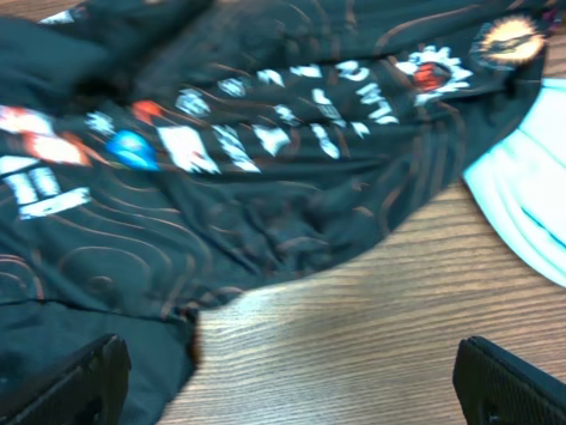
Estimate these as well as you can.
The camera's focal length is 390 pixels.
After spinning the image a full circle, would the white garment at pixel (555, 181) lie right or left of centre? Right
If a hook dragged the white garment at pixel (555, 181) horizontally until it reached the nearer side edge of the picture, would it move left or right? Right
